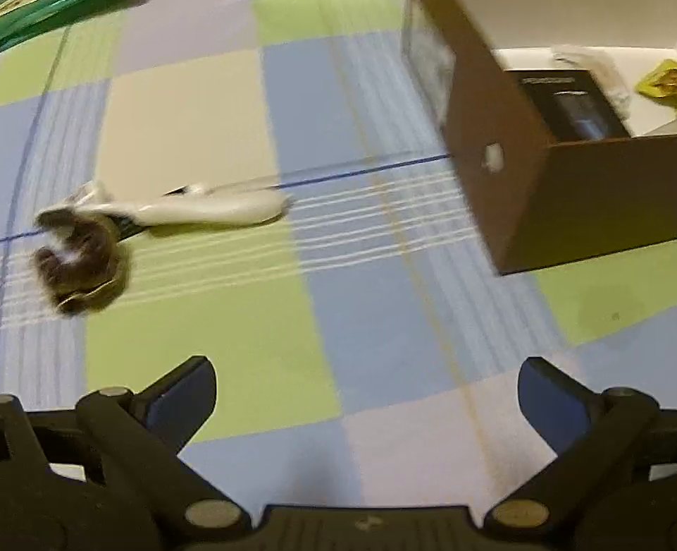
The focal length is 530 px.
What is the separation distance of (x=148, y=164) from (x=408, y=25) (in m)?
0.242

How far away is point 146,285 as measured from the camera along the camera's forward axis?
32.7 cm

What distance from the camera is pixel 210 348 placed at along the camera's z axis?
0.996 ft

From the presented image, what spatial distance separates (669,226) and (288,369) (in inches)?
10.92

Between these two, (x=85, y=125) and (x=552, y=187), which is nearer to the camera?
(x=552, y=187)

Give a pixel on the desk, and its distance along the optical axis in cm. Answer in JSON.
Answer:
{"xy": [244, 335], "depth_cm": 30.8}

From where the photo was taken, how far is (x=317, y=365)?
0.979 ft

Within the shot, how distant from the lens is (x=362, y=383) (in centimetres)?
29.2

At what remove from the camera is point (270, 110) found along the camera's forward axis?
40.9cm

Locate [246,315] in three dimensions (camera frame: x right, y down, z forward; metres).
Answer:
(-0.056, 0.024, 0.315)

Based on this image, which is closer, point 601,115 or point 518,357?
point 518,357

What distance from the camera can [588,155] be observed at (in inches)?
9.32

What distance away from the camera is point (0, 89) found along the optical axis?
43.2 cm

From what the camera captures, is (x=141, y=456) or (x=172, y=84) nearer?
(x=141, y=456)

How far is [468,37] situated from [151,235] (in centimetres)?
24.6

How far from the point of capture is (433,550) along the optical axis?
2.22 inches

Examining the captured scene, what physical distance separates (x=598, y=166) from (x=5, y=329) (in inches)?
14.88

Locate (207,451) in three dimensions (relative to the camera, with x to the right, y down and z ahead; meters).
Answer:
(-0.072, 0.096, 0.269)
